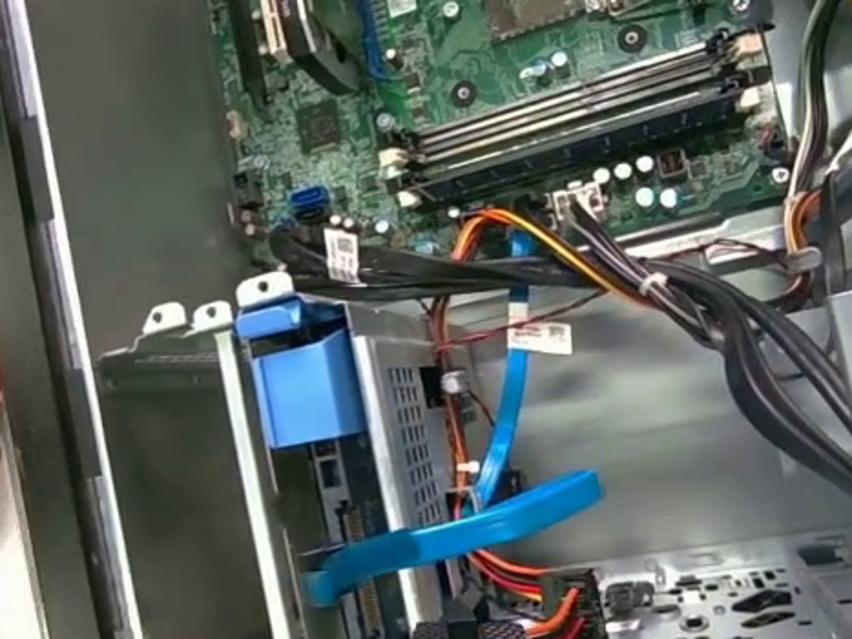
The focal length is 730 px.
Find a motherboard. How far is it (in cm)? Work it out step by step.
Position in the image: (420, 77)
Opposite edges: (225, 92), (772, 92)
Span in pixels = 772 - 225 = 547 px
Physical span ≈ 25.3 cm
Depth = focal length * physical span / span in pixels = 730 * 25.3 / 547 = 33.8 cm
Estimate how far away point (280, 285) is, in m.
0.200
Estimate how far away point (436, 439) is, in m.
0.258
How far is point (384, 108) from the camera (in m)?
0.341
